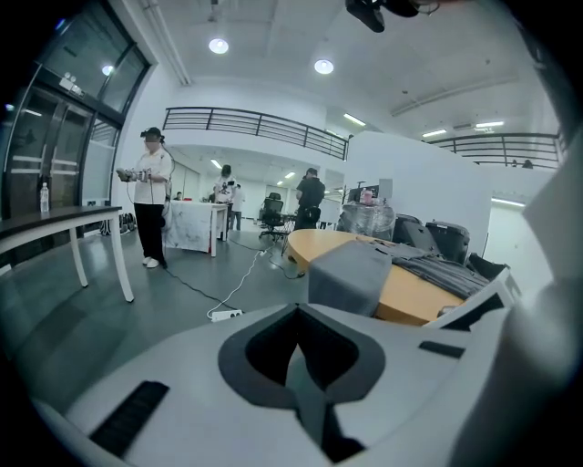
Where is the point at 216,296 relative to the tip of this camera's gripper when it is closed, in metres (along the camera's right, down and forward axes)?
(-0.714, 0.514, 0.984)

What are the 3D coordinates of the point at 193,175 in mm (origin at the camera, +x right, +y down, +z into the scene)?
(-5260, -3096, 5959)

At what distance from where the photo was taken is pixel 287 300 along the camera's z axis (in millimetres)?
1249

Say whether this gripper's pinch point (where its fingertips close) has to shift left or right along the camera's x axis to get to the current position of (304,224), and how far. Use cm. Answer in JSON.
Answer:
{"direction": "right", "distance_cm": 15.4}

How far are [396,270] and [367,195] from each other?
153.8 cm

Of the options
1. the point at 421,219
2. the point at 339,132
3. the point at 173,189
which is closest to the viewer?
the point at 421,219

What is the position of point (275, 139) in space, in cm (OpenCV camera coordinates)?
(-55.0, -286.0, 362.0)

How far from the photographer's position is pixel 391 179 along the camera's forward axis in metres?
2.230

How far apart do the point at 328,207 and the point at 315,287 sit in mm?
4961

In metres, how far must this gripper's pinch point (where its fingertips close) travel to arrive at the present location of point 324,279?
0.158

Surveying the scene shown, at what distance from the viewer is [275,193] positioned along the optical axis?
3.814m

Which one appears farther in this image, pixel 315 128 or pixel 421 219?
pixel 315 128

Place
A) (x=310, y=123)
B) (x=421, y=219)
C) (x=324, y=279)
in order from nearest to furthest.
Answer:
(x=324, y=279) < (x=421, y=219) < (x=310, y=123)

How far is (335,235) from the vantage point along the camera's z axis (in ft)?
2.563

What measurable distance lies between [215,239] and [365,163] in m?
4.096

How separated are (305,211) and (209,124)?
160.70 inches

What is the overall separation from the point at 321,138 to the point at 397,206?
3.365 meters

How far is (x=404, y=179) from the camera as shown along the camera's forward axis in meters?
2.311

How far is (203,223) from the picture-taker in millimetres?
1721

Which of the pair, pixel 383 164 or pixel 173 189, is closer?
pixel 383 164

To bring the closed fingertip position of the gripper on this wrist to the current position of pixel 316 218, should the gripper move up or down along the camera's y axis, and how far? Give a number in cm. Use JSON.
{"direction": "up", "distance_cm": 29.7}

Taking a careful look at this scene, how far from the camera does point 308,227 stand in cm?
207.1

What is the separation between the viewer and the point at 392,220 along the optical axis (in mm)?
1453

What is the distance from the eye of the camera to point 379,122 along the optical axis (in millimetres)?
4359

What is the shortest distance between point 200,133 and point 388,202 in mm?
5296

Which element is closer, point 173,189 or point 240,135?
point 240,135

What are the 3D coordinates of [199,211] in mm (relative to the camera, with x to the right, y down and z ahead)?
(-1303, -322, 1661)
